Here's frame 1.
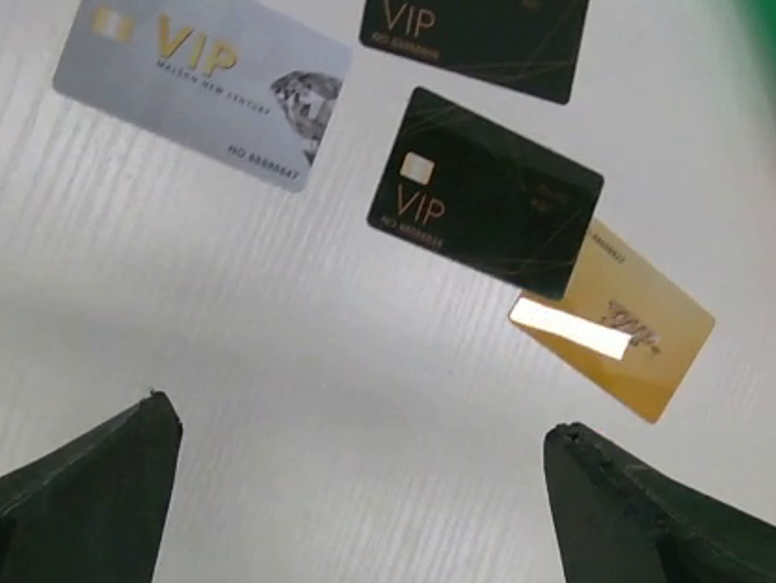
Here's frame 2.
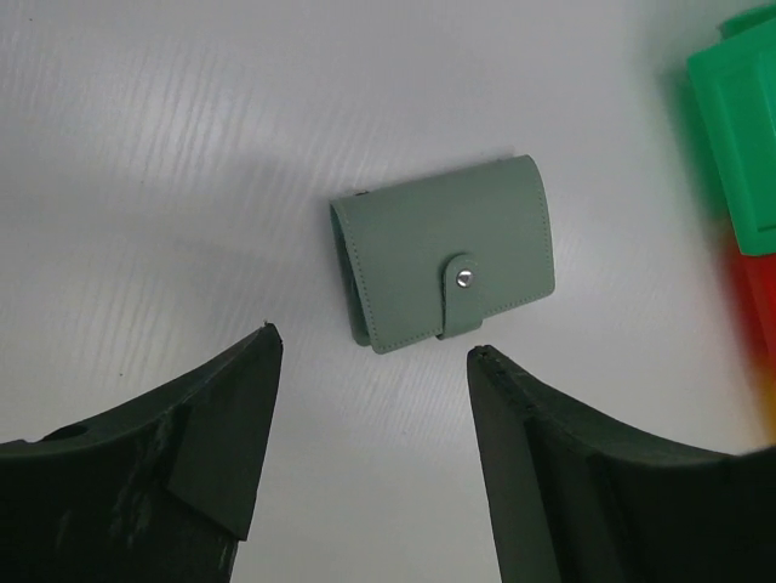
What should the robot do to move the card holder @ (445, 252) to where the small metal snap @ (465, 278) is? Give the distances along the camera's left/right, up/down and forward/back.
1.0 centimeters right, 1.3 centimeters down and 0.4 centimeters forward
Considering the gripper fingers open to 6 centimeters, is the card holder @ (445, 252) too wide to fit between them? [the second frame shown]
yes
